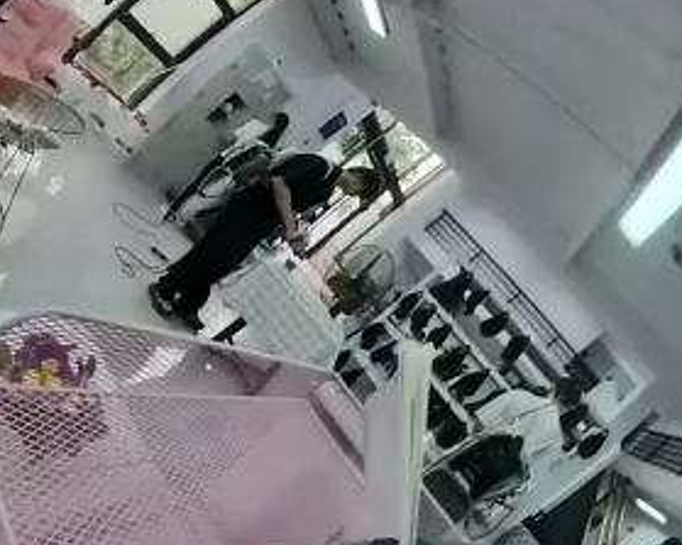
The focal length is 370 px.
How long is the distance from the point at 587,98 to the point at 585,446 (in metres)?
2.432

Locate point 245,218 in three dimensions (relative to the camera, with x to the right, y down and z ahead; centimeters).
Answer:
(-57.2, -33.1, 229.1)

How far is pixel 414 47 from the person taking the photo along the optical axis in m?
3.107

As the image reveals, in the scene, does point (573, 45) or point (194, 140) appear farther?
point (194, 140)

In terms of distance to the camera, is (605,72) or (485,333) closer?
(605,72)

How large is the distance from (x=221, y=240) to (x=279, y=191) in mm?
471

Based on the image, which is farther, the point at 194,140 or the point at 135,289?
the point at 194,140

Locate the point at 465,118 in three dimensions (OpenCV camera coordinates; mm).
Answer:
(1167, -1558, 3530)

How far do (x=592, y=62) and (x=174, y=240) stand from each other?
3538 millimetres

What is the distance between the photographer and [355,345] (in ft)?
9.689

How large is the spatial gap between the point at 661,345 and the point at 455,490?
2.617 meters

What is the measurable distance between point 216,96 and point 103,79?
1173 mm

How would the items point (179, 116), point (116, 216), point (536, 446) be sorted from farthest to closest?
point (179, 116), point (116, 216), point (536, 446)

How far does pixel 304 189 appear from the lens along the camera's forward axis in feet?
7.478

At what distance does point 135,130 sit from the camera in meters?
3.594

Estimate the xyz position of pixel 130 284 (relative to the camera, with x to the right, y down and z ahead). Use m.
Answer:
(-1.419, 0.032, 2.423)

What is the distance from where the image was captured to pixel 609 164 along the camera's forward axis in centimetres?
208.7

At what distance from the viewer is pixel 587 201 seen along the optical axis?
255.4 centimetres

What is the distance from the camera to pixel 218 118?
407.6 cm

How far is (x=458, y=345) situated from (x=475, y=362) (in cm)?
19.3

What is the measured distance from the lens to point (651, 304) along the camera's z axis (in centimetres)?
247.9

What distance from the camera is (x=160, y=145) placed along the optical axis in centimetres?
388.2

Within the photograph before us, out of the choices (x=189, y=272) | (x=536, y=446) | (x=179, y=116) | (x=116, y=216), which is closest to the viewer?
(x=536, y=446)
